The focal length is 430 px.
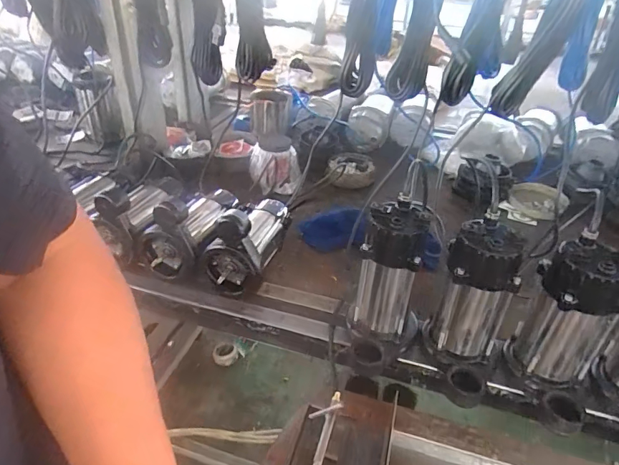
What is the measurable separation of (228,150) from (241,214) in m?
0.52

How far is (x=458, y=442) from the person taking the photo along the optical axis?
59.3 cm

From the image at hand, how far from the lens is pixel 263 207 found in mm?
922

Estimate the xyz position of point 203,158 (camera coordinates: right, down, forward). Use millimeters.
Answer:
(-276, -192, 1124)

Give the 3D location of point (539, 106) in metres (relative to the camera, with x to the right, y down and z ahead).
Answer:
(0.715, -0.390, 1.345)

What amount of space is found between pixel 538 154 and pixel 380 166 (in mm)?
444

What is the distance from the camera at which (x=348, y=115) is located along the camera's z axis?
51.19 inches

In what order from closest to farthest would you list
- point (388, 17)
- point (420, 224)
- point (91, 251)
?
point (91, 251)
point (420, 224)
point (388, 17)

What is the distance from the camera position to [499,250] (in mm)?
567

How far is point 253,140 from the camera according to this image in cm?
123.6

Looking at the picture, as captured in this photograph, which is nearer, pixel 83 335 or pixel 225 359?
pixel 83 335

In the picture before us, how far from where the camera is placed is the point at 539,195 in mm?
1146

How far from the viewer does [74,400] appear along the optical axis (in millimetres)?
286

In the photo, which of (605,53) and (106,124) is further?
(106,124)

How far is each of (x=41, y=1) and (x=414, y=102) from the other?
3.293 feet

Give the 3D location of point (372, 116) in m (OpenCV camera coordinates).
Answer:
(0.186, -0.343, 1.287)

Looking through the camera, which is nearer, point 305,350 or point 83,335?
point 83,335

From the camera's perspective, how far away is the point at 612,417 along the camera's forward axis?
0.62 metres

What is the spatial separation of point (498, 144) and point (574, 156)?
0.652 ft

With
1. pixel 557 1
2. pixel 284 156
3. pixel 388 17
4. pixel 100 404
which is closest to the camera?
pixel 100 404

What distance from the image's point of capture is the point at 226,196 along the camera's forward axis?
3.128ft

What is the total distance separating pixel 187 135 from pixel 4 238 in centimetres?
103.9

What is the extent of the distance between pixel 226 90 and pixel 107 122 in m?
0.48
